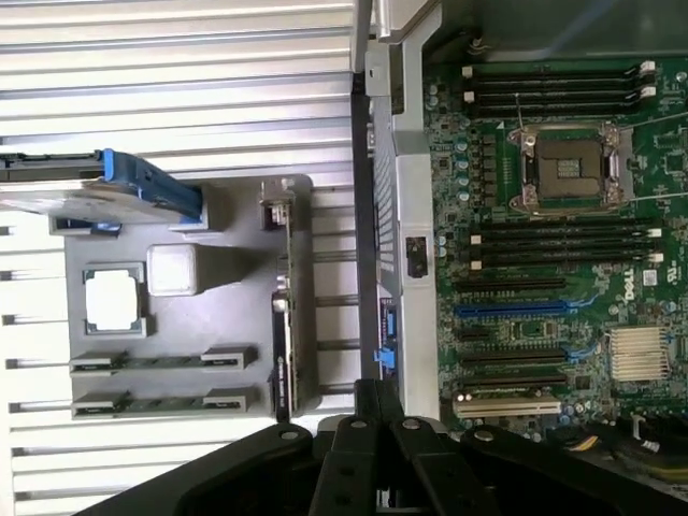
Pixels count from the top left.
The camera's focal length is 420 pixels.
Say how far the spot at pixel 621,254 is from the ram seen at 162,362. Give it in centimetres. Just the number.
40.2
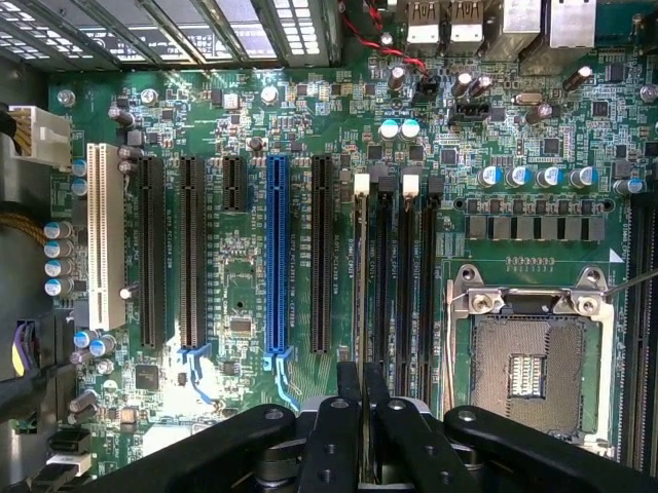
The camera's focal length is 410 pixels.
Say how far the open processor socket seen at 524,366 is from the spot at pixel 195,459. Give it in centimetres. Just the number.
15.8
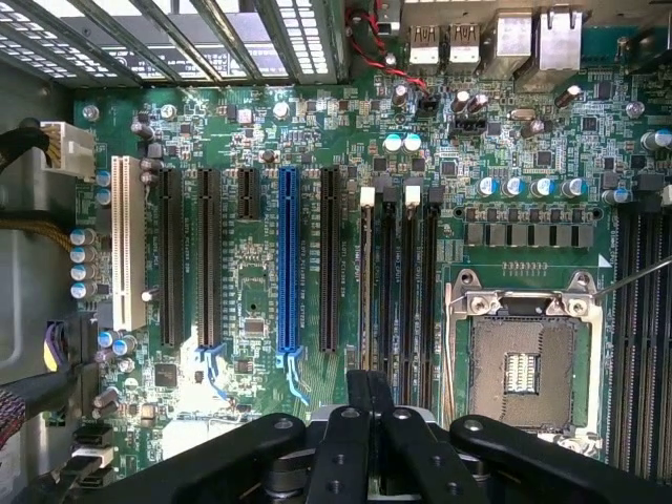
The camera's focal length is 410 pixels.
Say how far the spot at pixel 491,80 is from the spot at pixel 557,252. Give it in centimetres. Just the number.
9.0
